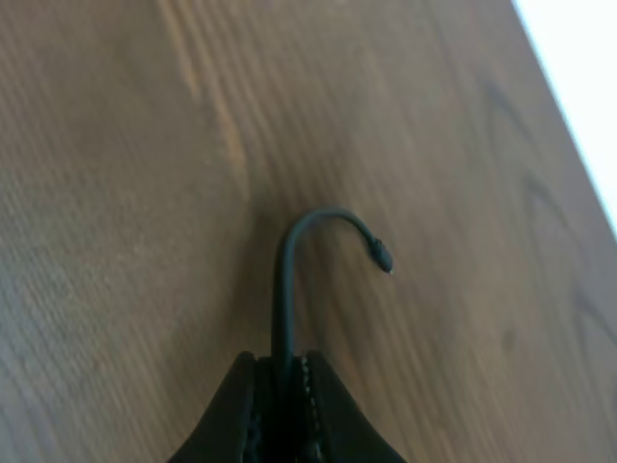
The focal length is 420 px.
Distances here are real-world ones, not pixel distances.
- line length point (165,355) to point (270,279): 67 millimeters.
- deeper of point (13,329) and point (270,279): Point (270,279).
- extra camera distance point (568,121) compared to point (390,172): 135 millimeters.
